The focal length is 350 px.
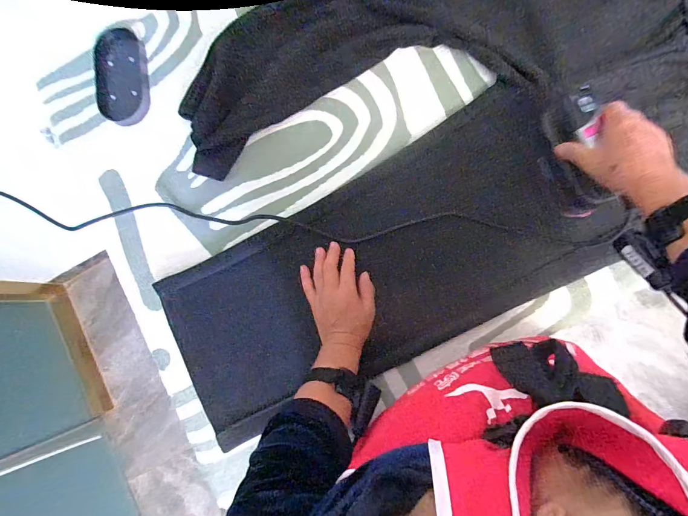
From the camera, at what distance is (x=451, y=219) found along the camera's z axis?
0.55 metres

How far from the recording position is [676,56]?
50.3 cm

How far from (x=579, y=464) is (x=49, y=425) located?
1505mm

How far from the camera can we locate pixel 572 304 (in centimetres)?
50.0

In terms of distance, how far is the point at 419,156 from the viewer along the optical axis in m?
0.55

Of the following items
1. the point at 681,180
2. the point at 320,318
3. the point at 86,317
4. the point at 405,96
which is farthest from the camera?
the point at 86,317

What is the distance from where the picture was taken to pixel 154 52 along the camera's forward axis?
0.61 meters

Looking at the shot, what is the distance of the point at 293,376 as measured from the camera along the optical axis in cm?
55.4

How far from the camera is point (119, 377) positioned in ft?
3.97

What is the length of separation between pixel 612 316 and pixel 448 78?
40.06 inches

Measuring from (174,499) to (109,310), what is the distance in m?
0.67

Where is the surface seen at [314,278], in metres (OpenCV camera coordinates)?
(-0.044, 0.031, 0.522)

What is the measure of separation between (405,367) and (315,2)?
0.59 metres

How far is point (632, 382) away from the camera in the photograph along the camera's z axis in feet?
3.60

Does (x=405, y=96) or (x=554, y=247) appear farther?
(x=405, y=96)

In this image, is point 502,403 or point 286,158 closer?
point 502,403

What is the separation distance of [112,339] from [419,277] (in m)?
1.19

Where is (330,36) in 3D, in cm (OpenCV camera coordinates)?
(-2.2, -35.8, 56.9)

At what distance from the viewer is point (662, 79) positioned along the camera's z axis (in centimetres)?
50.7

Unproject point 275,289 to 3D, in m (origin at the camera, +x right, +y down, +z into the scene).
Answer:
(-0.109, 0.051, 0.563)

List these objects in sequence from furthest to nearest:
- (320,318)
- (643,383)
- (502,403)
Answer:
(643,383) > (320,318) > (502,403)

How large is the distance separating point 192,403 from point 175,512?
88.8 centimetres

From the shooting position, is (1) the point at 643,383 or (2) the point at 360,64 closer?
(2) the point at 360,64
